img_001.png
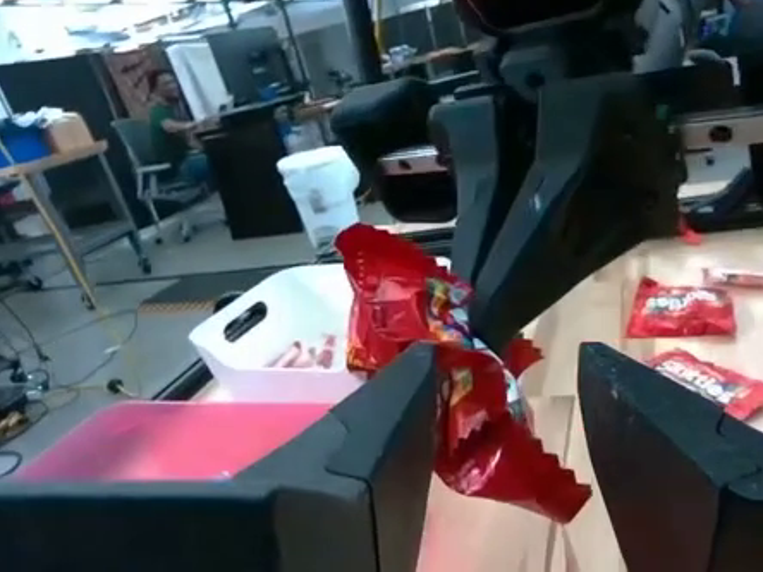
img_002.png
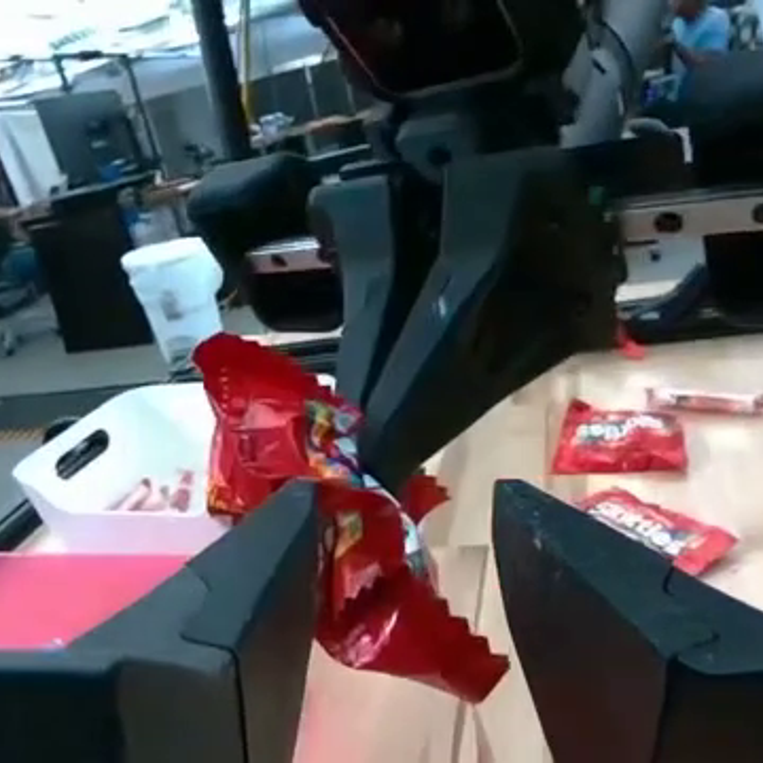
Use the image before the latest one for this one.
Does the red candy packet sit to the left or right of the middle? right
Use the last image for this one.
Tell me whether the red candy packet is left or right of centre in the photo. right
